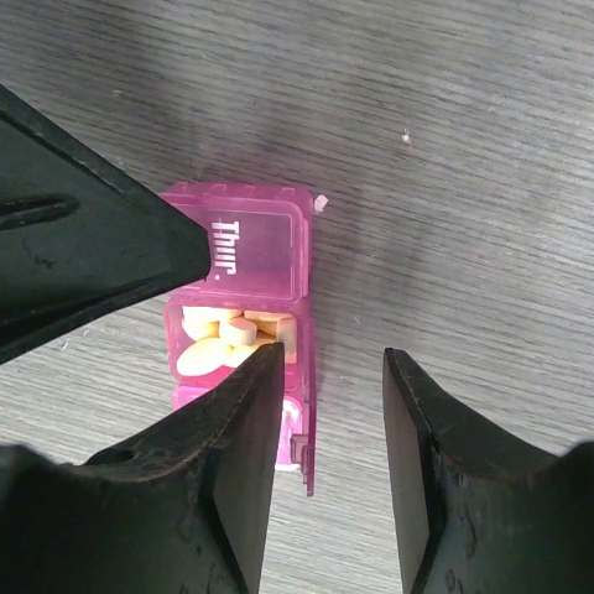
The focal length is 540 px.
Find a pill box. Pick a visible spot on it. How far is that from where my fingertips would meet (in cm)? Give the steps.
Where the fingertips would meet: pixel (328, 359), depth ~ 14.9 cm
Pill box: pixel (254, 217), depth ~ 12.9 cm
Forward = object depth - fingertip depth = 12.9 - 14.9 = -2.0 cm
Right of the fingertips ~ -1.7 cm
Down from the fingertips ~ -3.6 cm
Distance = sqrt(forward**2 + right**2 + down**2) = sqrt((-2.0)**2 + (-1.7)**2 + (-3.6)**2) = 4.5 cm
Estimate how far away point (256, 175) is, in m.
0.15
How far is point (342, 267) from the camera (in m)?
0.16
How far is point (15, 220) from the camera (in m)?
0.10
